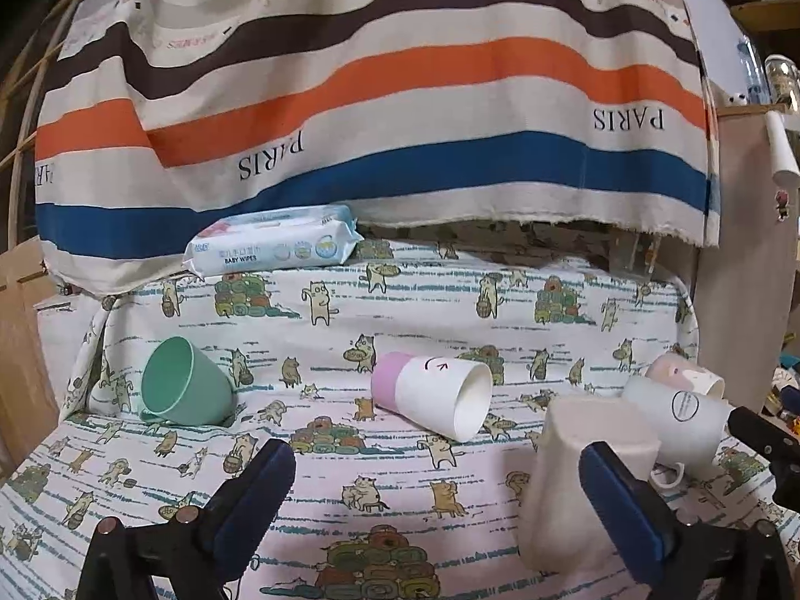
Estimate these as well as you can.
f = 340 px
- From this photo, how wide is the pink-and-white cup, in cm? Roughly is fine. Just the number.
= 7
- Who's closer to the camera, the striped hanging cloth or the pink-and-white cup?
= pink-and-white cup
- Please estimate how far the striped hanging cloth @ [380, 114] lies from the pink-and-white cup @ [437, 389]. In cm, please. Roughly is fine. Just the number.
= 34
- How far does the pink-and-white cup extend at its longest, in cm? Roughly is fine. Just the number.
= 13
